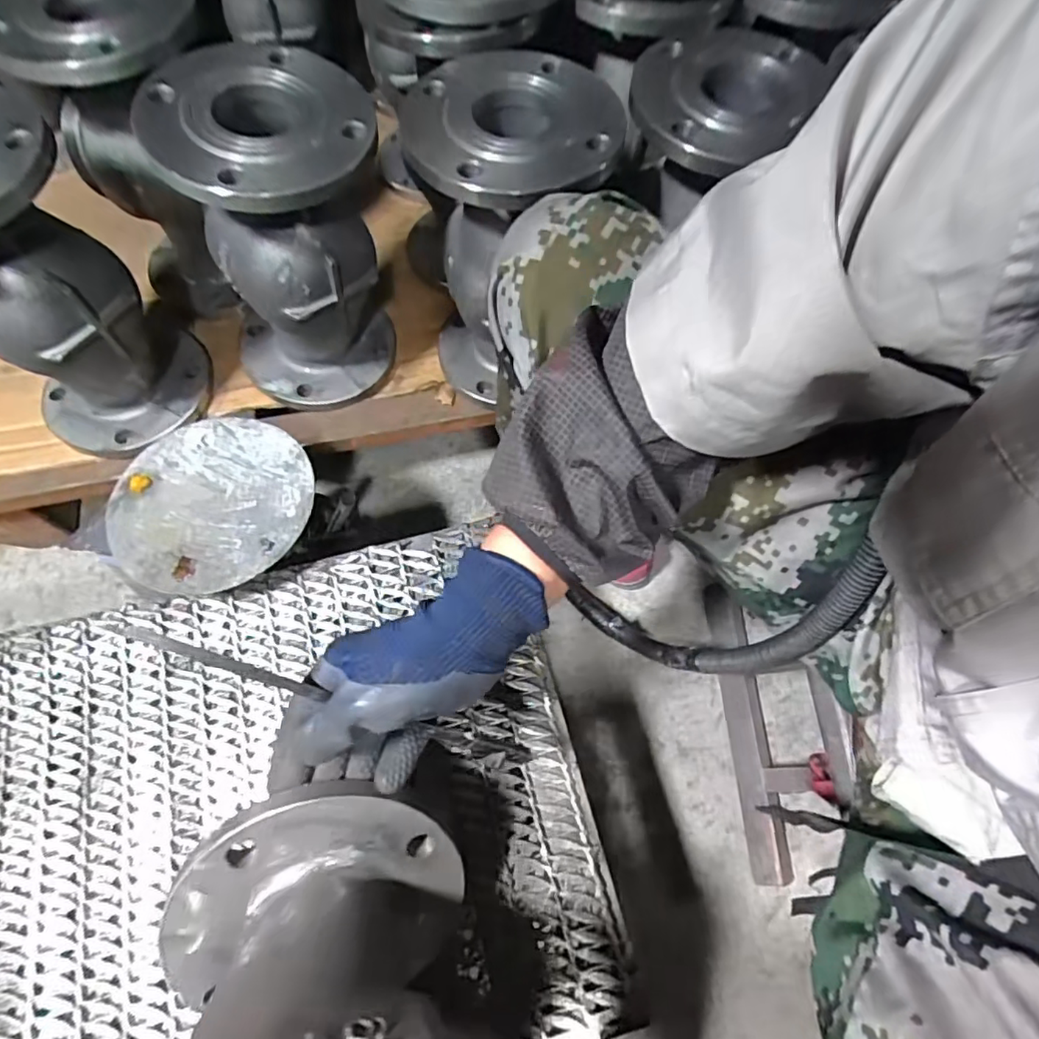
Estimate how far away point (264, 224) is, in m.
0.472
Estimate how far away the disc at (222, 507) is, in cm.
49.9
